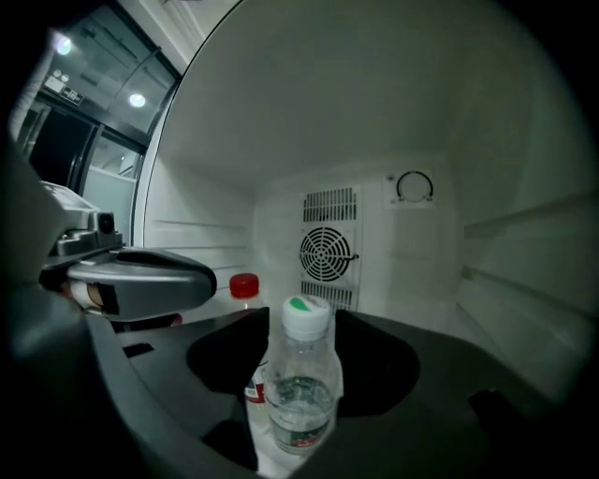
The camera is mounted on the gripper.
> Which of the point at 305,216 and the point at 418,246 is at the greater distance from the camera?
the point at 305,216
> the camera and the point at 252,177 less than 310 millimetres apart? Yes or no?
yes
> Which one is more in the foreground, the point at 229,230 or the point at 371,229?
the point at 371,229
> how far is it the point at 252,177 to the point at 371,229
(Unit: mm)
221 millimetres
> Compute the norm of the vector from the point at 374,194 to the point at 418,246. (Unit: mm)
87 millimetres
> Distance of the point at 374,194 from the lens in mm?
171 millimetres
